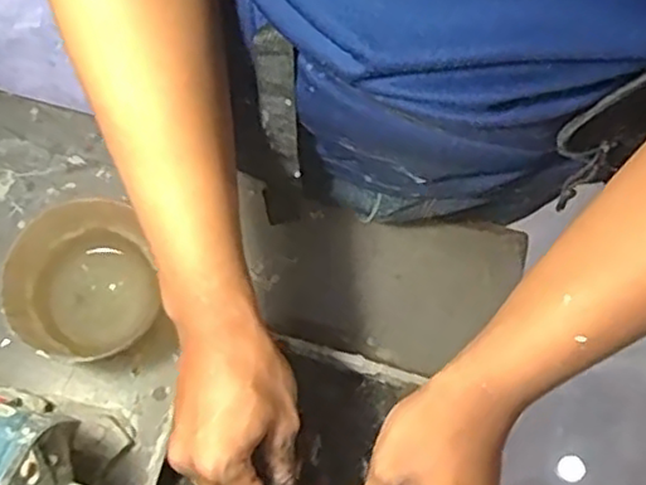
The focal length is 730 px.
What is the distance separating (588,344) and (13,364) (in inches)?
16.88

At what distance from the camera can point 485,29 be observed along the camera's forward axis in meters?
0.33

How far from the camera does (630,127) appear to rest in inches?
17.62

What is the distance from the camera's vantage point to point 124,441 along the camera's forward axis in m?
0.55

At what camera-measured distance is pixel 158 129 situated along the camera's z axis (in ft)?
1.31

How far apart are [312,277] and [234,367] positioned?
0.21 metres

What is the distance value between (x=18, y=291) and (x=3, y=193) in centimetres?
13.5

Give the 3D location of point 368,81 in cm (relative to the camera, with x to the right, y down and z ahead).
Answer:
(2.2, -7.9, 36.3)

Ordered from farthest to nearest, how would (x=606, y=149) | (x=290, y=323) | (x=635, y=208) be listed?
(x=290, y=323) > (x=606, y=149) > (x=635, y=208)

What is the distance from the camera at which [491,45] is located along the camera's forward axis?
0.34m

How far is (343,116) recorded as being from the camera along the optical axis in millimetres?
445

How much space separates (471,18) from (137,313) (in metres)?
0.36

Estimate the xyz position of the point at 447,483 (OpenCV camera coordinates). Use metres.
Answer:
(0.065, 0.128, 0.400)

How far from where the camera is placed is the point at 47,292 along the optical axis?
1.850 feet

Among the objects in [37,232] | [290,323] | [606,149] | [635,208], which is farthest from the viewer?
[290,323]

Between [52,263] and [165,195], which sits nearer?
[165,195]

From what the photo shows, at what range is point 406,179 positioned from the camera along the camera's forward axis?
51.8 cm

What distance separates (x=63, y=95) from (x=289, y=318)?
100.7 cm

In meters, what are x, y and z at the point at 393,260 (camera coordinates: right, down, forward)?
(0.058, 0.015, 0.631)

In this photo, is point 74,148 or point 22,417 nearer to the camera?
point 22,417

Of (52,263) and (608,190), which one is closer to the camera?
(608,190)

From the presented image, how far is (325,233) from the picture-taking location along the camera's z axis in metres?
0.63

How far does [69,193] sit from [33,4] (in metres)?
1.04
